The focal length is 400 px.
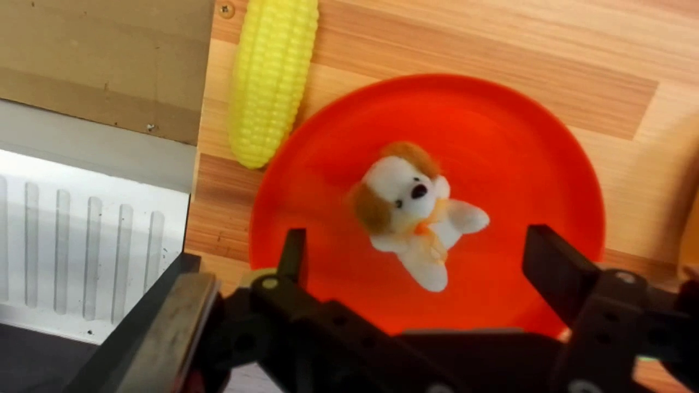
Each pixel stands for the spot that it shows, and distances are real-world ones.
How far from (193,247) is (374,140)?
0.124 metres

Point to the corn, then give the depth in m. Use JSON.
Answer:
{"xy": [276, 77], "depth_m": 0.179}

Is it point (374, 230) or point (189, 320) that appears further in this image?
point (374, 230)

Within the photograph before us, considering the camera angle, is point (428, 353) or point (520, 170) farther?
point (520, 170)

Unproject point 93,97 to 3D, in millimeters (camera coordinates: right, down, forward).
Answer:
(-200, -79, 315)

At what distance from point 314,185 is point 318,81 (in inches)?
2.15

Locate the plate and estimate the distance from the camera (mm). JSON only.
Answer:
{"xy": [525, 148], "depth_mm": 209}

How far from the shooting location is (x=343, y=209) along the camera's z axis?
21.9 centimetres

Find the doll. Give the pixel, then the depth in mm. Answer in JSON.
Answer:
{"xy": [410, 182], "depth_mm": 198}

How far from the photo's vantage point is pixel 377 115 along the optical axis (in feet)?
0.667

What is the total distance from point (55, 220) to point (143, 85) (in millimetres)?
123

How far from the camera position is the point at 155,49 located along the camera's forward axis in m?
0.297

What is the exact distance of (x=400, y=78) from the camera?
0.191 metres

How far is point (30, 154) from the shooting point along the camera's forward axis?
0.765ft

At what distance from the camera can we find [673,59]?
0.204m

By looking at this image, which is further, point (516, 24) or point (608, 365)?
point (516, 24)

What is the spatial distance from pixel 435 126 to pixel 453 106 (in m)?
0.013

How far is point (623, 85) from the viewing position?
20.9 cm

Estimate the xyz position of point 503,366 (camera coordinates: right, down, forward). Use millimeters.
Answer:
(33, 36, 86)

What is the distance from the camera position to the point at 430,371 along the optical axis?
73 mm
